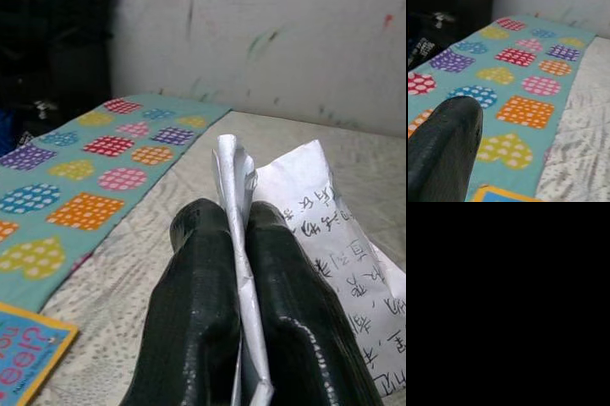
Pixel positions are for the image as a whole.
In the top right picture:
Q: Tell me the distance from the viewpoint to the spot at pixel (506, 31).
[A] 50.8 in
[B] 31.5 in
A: A
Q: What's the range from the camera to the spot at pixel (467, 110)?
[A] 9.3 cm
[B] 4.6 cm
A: A
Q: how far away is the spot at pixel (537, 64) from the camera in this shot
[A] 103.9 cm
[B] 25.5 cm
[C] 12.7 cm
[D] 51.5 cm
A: A
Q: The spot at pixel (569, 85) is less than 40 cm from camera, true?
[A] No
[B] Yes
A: A
